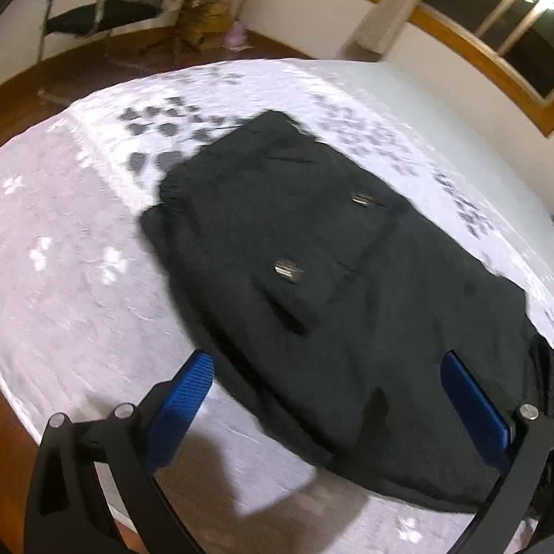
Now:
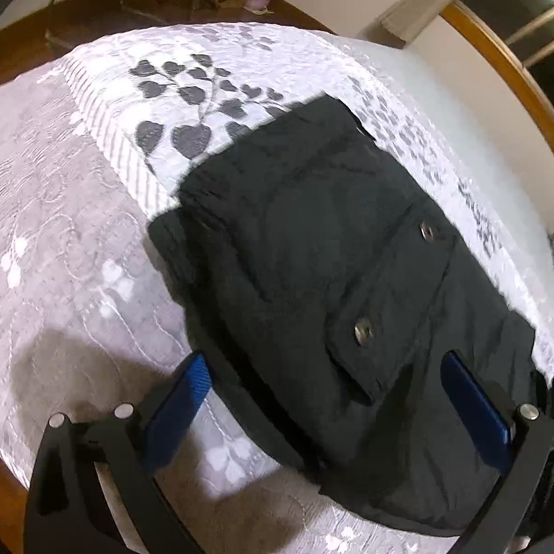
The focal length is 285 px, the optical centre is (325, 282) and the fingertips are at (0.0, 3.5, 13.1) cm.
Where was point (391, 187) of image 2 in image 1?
[327, 170]
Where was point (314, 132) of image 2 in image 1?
[254, 136]
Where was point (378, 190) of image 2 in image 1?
[314, 173]
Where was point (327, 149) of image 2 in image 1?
[265, 146]
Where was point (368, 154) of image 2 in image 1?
[308, 149]
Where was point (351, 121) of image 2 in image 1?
[291, 126]
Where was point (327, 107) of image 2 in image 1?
[269, 118]
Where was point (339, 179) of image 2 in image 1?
[277, 168]
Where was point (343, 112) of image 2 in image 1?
[283, 120]
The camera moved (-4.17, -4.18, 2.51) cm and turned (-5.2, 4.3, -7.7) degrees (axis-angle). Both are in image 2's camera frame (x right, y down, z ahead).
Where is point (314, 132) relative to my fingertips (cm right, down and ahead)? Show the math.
In image 1: (254, 136)
Lens distortion: too large to triangulate
Depth by eye ≈ 14.1 cm
Right of the camera ≈ -0.6 cm
Down from the camera ≈ -8.2 cm
Offset = (right, down, depth) − fingertips = (-0.6, -8.2, 14.1) − (0.0, 3.5, 13.1) = (-0.6, -11.7, 1.0) cm
Between the fingers? no
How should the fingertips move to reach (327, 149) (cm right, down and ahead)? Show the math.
In image 1: (265, 146)
Lens distortion: too large to triangulate
Depth by eye ≈ 14.1 cm
Right of the camera ≈ 0.1 cm
Down from the camera ≈ -7.1 cm
Offset = (right, down, depth) − fingertips = (0.1, -7.1, 14.1) − (0.0, 3.5, 13.1) = (0.1, -10.6, 1.0) cm
Between the fingers? no
